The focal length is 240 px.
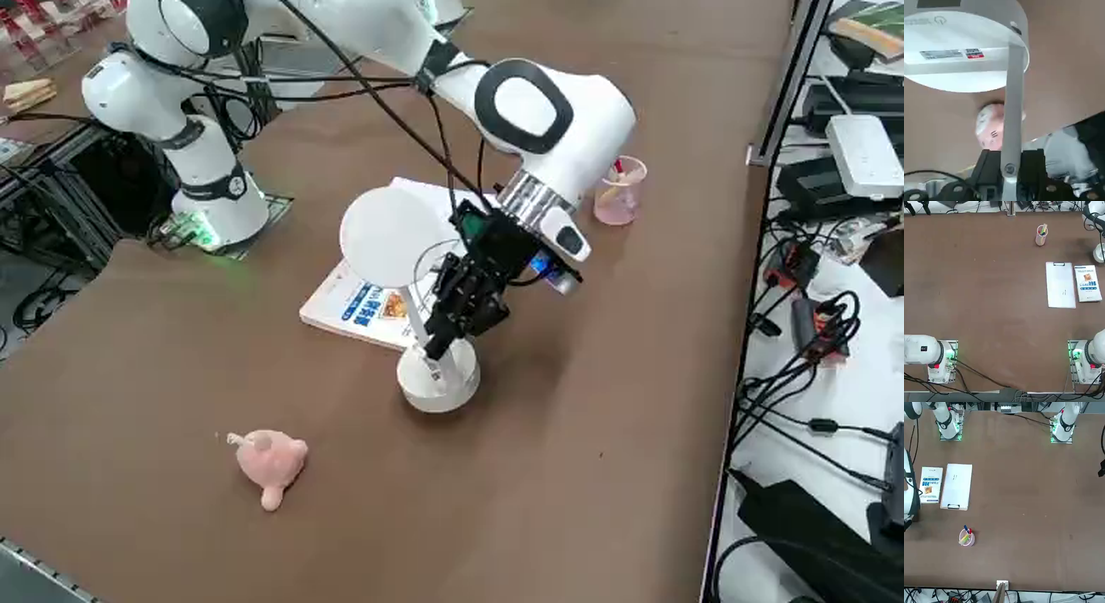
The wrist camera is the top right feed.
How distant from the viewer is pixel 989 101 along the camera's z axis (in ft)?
1.44

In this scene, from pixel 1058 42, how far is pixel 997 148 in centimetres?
21.3

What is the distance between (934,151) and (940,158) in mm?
72

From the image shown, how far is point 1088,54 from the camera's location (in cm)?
34.3

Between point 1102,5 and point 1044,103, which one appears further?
point 1044,103

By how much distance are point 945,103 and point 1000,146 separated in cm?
12.2

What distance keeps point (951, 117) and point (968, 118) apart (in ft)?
0.12

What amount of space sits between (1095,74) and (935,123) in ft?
1.06

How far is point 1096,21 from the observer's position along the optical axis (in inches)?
11.10

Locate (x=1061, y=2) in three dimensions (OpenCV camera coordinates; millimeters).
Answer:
(63, -109, 251)

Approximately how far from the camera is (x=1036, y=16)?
0.872 ft

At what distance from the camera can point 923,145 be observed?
0.59m

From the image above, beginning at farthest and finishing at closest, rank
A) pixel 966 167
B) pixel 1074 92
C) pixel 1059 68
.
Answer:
pixel 966 167
pixel 1074 92
pixel 1059 68

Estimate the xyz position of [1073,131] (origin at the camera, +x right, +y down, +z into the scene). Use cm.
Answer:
(24.9, 11.2, 83.8)

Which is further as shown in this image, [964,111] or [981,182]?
[964,111]

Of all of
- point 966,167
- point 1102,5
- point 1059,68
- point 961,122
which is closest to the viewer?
point 1102,5

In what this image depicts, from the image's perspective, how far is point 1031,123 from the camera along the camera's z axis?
0.56 m

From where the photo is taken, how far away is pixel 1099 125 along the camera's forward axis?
0.78 m

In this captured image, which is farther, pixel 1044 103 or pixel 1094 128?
pixel 1094 128

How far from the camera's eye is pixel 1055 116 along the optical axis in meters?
0.54

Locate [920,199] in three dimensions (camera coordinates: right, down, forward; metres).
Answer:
(-0.034, 0.040, 0.101)

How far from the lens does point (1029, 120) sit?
0.55m

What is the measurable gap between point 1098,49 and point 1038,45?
0.316ft
